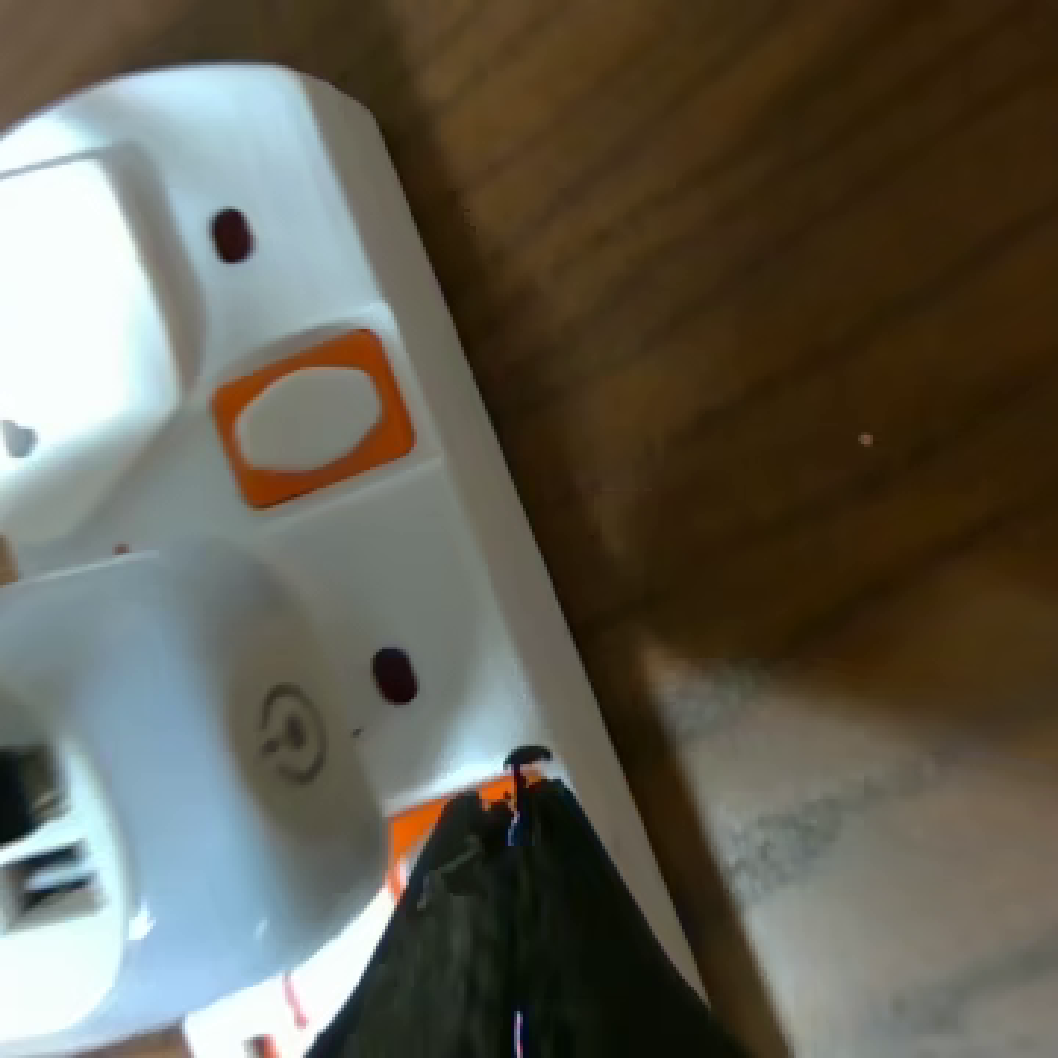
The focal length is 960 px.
range to the orange-rimmed switch seen at (315, 424) = 11 cm
the orange-rimmed switch seen at (315, 424) length estimate = 2 cm
est. distance the white plug cover seen at (27, 327) to the white adapter seen at (130, 662) = 6 cm
the white adapter seen at (130, 662) vs the white plug cover seen at (27, 327) closest = the white adapter
